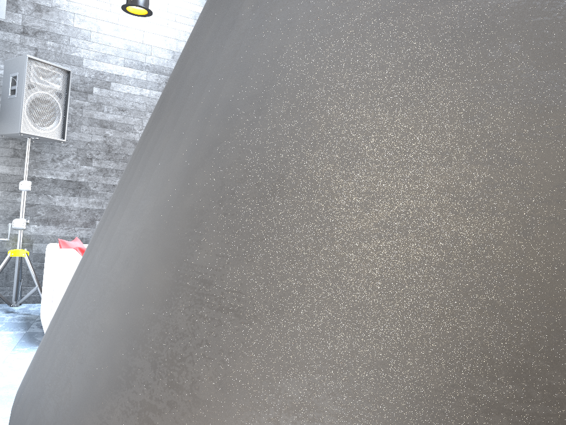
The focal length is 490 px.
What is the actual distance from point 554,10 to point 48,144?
5406 mm

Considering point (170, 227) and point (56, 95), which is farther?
point (56, 95)

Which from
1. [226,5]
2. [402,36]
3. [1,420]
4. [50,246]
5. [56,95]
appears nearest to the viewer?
[402,36]

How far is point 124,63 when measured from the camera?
528 centimetres

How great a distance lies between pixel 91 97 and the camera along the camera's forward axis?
5135mm

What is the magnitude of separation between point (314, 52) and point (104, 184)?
535 cm

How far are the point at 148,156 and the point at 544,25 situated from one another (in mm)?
249

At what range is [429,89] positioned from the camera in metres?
0.19

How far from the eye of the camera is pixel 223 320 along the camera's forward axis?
0.20 metres

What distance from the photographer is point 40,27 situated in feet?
16.0

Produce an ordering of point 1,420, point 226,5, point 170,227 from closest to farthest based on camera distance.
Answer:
point 170,227 < point 226,5 < point 1,420

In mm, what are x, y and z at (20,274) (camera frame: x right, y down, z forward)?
(-2484, 592, 4632)

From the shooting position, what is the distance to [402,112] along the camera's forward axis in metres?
0.19

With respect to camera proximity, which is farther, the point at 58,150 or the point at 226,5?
the point at 58,150

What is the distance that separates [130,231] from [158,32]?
223 inches

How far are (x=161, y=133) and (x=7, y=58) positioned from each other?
17.4ft

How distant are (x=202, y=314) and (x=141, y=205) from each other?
116 mm

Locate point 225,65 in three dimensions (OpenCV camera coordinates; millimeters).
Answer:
(-34, -88, 295)

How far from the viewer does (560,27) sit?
0.56ft

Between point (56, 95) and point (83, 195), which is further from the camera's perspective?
point (83, 195)

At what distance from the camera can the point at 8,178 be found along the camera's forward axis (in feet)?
15.7

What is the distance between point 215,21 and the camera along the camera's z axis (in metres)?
0.35

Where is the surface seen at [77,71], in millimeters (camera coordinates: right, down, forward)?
(-2124, -1446, 5057)
